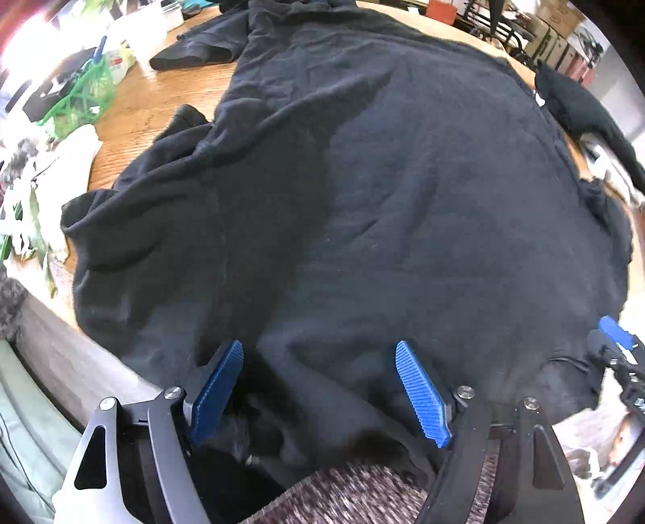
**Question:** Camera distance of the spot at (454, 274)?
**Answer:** Somewhere near 150 millimeters.

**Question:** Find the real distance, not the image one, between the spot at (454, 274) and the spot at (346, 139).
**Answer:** Looks like 125 millimeters.

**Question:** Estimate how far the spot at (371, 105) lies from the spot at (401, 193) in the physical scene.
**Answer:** Straight line: 93 millimeters.

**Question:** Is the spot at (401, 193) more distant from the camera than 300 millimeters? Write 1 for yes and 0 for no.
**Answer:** 0

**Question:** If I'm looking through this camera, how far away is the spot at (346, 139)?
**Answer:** Its depth is about 169 millimeters.

